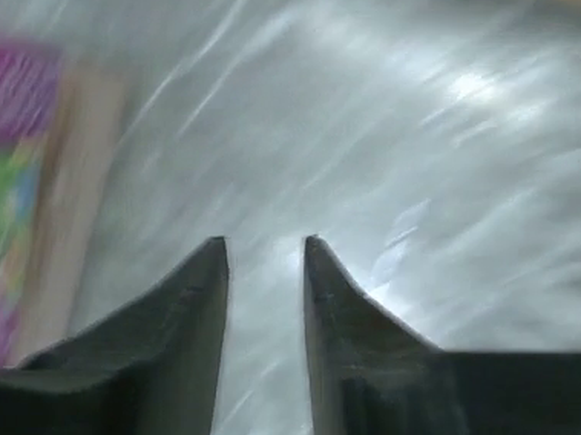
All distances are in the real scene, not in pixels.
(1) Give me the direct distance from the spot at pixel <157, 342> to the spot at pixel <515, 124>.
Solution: 226 millimeters
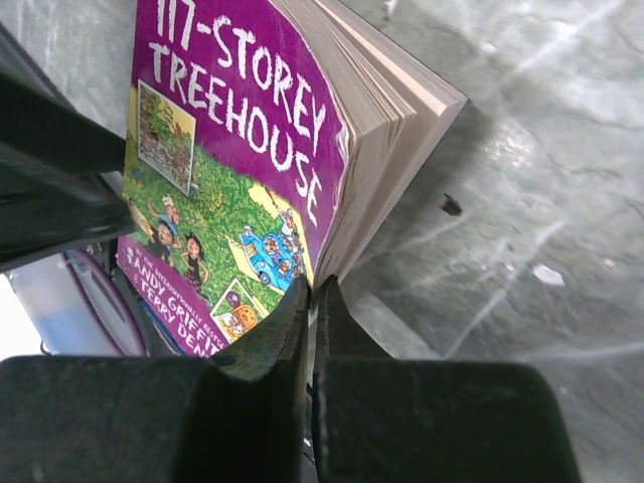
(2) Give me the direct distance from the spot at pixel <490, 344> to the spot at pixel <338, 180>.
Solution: 77 millimeters
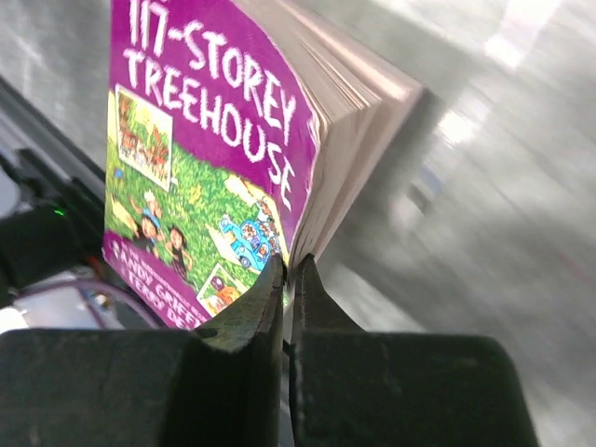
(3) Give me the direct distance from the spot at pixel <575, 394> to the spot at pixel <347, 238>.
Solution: 94 millimeters
